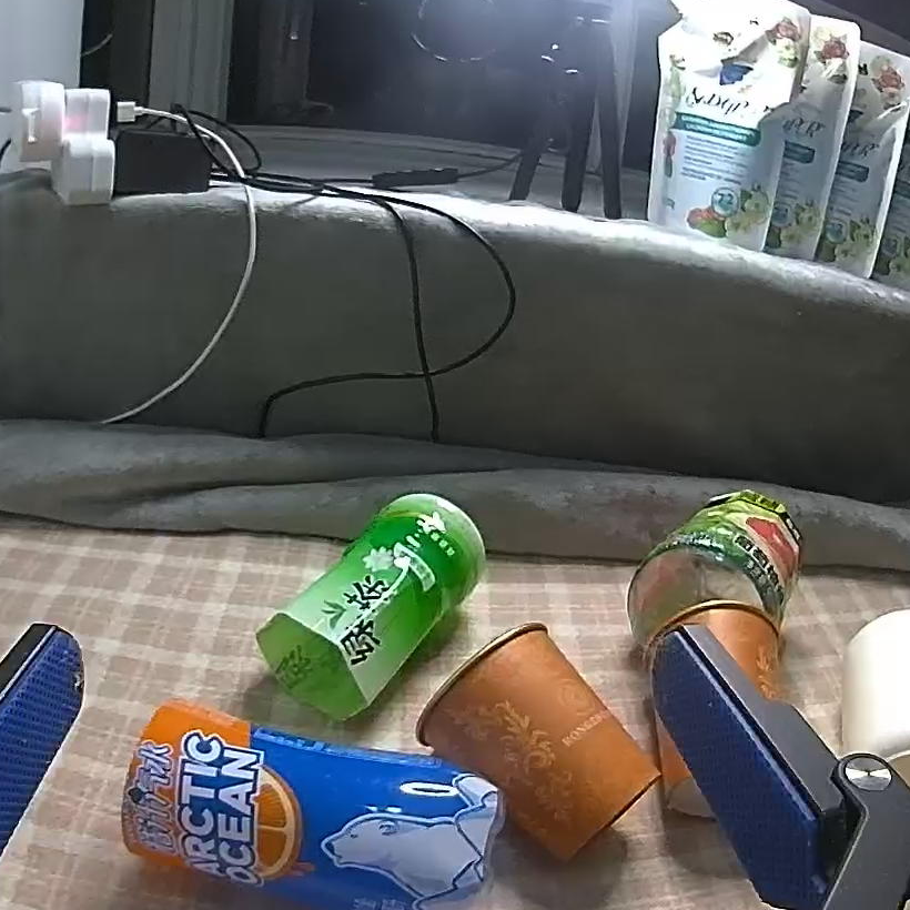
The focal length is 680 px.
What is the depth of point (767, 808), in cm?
6.6
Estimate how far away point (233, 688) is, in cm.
29.9
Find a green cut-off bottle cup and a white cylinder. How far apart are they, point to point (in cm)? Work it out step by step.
Green cut-off bottle cup: pixel (415, 563), depth ≈ 31.0 cm
White cylinder: pixel (902, 713), depth ≈ 21.3 cm
Difference across the image ≈ 22.2 cm
Depth difference = 31.0 - 21.3 = 9.7 cm
Total distance = √(difference across the image² + depth difference²) = √(22.2² + 9.7²) = 24.2 cm
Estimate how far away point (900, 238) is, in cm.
45.9
